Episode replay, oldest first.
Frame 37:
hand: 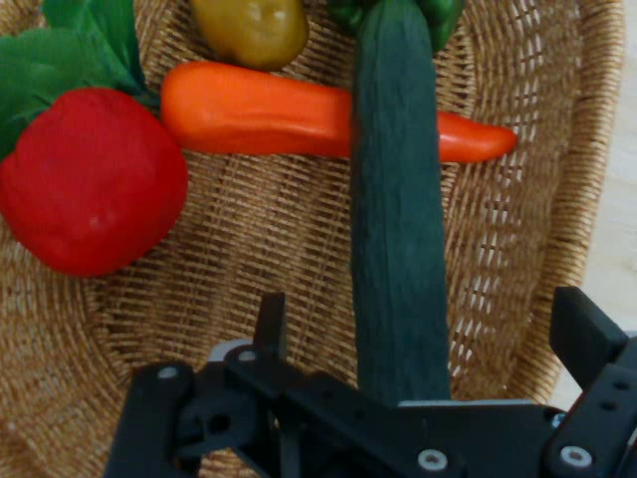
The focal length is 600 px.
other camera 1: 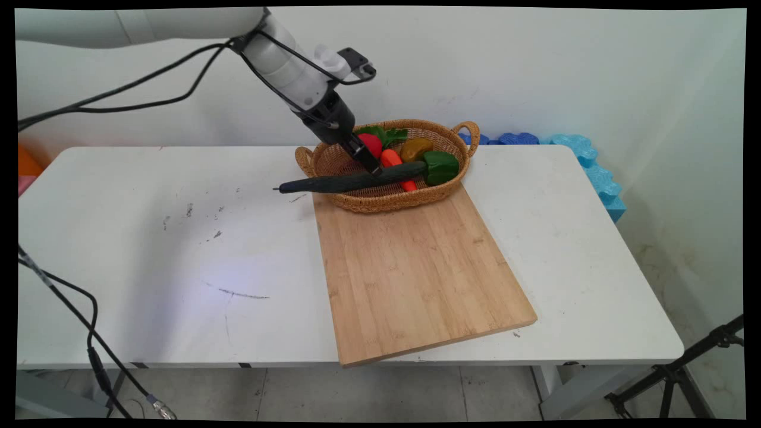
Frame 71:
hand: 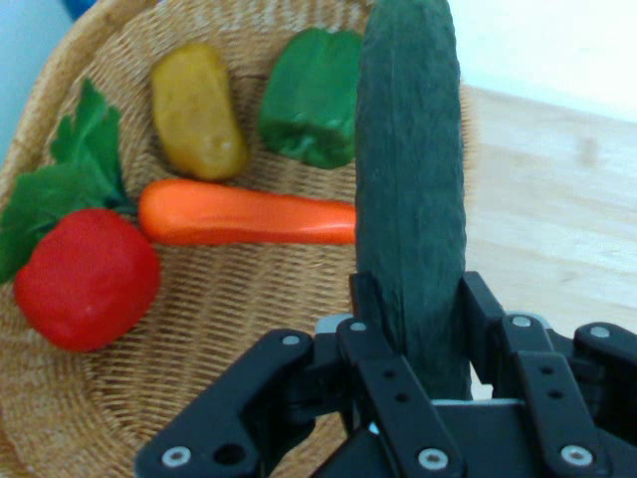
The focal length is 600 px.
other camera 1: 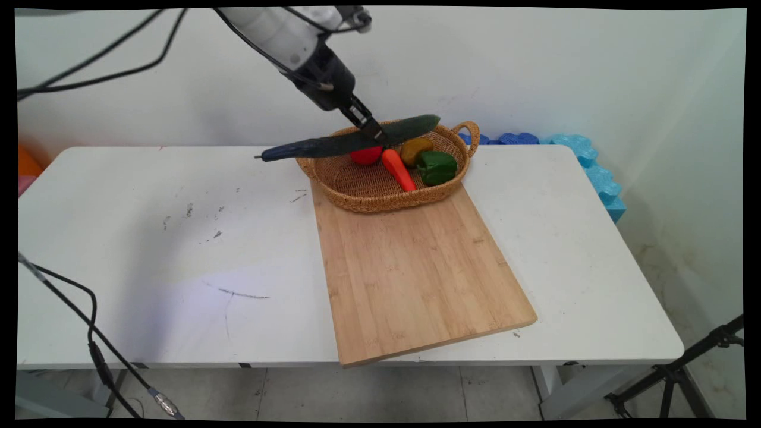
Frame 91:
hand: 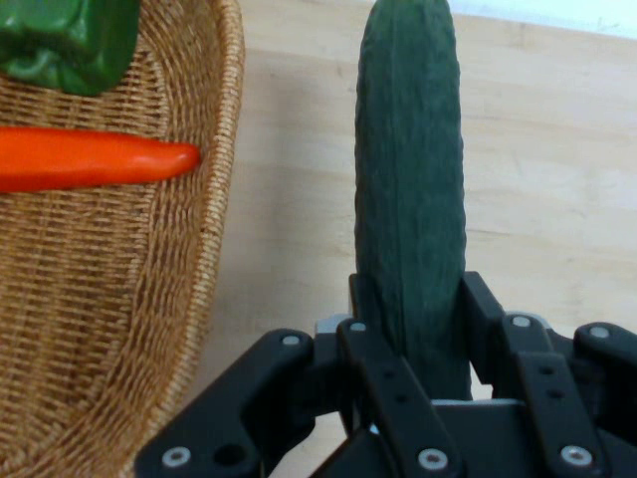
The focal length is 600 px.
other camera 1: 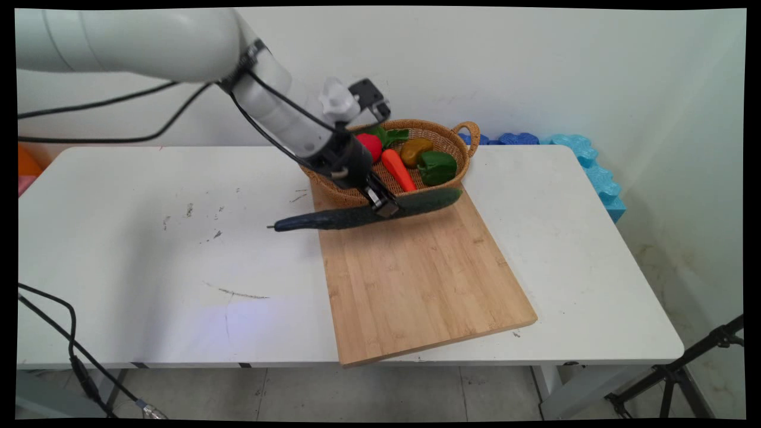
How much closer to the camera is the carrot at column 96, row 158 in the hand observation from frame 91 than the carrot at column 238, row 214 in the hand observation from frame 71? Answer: 6.9 centimeters
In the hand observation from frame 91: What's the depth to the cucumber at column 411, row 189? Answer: roughly 18.0 centimeters
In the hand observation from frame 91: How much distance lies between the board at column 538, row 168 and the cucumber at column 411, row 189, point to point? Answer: roughly 20.8 centimeters
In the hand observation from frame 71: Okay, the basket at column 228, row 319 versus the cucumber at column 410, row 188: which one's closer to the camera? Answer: the cucumber
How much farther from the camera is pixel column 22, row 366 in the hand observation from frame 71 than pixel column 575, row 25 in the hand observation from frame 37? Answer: 7.9 centimeters
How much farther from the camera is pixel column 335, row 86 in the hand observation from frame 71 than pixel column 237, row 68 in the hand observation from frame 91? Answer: 8.8 centimeters
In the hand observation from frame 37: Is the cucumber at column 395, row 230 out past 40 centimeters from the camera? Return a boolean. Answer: false
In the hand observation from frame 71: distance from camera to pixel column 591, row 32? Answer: roughly 48.0 centimeters
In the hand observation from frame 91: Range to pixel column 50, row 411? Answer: roughly 29.6 centimeters
